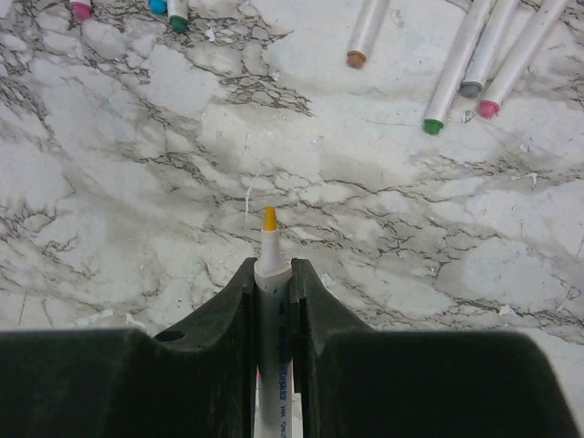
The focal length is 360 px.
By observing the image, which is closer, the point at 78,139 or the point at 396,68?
the point at 396,68

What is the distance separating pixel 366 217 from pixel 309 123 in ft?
0.249

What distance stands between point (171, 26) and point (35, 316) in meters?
0.256

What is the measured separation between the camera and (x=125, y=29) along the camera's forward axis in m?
0.261

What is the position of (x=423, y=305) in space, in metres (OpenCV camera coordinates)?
(0.091, 0.059, 0.250)

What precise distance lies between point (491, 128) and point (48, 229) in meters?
0.337

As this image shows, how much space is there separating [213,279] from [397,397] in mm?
251

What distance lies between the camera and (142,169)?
26.9 cm

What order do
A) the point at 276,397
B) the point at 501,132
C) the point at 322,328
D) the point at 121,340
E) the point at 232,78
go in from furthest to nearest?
1. the point at 232,78
2. the point at 501,132
3. the point at 276,397
4. the point at 322,328
5. the point at 121,340

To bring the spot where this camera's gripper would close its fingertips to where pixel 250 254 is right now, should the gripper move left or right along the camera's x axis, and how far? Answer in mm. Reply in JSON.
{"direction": "left", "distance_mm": 25}

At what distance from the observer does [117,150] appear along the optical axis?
271 millimetres

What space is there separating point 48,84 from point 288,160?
0.196 meters

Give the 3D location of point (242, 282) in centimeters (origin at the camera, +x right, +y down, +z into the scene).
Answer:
(-1.6, 1.9, 11.3)

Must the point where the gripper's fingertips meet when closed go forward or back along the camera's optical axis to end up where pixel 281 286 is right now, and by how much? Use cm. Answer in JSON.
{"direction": "back", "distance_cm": 3.6}

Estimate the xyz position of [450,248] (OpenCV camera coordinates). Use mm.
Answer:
(107, 19, 244)

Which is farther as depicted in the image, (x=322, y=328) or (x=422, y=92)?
(x=422, y=92)

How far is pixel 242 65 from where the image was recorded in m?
0.251

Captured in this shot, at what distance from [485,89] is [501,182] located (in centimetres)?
6.1

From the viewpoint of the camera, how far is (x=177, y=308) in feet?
0.908

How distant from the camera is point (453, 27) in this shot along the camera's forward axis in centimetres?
23.0

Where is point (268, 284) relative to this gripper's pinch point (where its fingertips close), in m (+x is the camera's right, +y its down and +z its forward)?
(-0.001, 0.002, -0.037)

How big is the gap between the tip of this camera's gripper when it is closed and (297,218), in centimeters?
11.0

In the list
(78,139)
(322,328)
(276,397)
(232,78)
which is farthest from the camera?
(78,139)

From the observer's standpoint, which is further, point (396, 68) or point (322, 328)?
point (396, 68)

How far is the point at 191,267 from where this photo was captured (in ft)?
0.891

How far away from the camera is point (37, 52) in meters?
0.272

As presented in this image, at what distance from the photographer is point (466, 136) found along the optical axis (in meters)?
0.235
